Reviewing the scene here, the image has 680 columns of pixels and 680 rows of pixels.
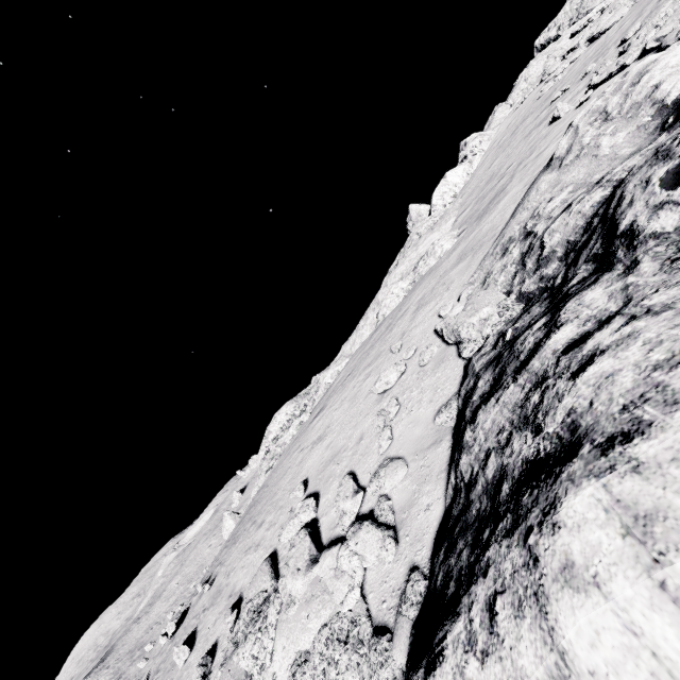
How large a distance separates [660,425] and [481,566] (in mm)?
2014

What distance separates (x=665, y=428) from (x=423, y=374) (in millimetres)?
6665

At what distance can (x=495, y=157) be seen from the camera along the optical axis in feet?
68.5

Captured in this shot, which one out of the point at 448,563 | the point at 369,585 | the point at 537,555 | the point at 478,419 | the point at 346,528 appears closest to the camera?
the point at 537,555

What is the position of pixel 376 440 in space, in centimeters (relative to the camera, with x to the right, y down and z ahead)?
(91, 249, 844)

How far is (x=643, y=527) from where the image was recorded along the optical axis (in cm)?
197

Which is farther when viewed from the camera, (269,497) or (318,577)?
(269,497)

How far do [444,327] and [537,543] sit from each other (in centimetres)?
633

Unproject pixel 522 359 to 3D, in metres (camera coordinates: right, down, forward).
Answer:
(2.39, 0.26, 4.45)

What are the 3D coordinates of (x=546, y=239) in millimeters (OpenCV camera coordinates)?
(4072, -1978, 6699)

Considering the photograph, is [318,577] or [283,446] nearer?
[318,577]

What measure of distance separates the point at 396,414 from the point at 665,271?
6.06 m

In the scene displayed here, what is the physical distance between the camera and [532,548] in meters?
2.59

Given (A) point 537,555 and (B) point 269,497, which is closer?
(A) point 537,555

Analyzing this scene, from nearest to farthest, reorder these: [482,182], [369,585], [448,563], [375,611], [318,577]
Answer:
[448,563], [375,611], [369,585], [318,577], [482,182]

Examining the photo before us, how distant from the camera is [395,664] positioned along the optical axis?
13.9ft

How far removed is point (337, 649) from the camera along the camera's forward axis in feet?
15.9

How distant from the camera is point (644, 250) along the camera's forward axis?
3.68 m

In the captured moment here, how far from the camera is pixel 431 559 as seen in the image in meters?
5.00

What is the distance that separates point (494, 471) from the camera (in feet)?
12.6

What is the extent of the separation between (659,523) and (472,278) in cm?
909

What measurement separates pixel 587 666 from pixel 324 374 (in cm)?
1887

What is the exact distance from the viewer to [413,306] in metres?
12.9
